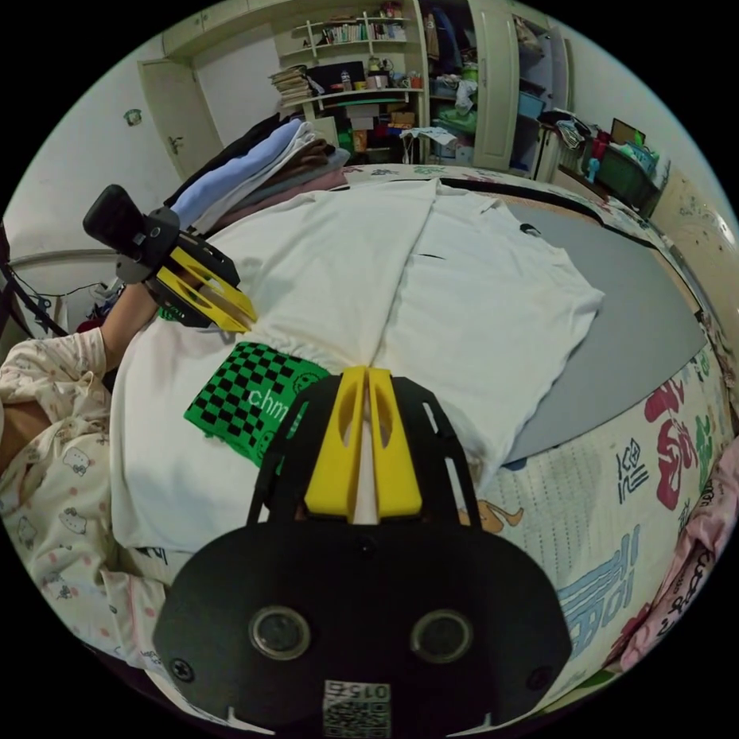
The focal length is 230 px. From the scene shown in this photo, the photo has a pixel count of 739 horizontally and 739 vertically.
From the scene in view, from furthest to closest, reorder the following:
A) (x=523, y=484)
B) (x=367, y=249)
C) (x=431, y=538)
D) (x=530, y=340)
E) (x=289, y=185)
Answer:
1. (x=289, y=185)
2. (x=367, y=249)
3. (x=530, y=340)
4. (x=523, y=484)
5. (x=431, y=538)

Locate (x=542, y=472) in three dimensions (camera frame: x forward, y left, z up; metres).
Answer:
(0.199, -0.202, -0.116)

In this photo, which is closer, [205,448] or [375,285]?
[205,448]

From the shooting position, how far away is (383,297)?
0.317m

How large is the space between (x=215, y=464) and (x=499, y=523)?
0.333 meters

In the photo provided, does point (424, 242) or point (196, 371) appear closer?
point (196, 371)

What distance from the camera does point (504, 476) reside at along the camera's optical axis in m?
0.205

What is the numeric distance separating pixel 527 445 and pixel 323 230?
52.4cm

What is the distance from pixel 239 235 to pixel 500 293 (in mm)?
630

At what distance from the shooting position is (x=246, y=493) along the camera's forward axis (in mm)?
206

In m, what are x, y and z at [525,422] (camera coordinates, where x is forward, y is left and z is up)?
(0.225, -0.185, -0.061)

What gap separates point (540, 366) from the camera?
255 millimetres

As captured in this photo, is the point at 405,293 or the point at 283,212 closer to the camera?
the point at 405,293

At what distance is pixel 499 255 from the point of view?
0.369 metres

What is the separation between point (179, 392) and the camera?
27.0cm

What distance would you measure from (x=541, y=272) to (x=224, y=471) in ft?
2.012

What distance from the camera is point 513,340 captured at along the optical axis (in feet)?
0.907

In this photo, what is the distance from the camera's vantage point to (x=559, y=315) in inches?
11.61

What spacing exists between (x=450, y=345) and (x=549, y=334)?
171 mm

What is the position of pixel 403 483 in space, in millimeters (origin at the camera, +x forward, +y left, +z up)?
(65, -11, -36)

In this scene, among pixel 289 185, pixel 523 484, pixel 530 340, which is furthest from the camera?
pixel 289 185

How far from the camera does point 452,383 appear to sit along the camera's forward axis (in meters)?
0.252

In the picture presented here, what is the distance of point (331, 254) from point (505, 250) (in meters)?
0.349
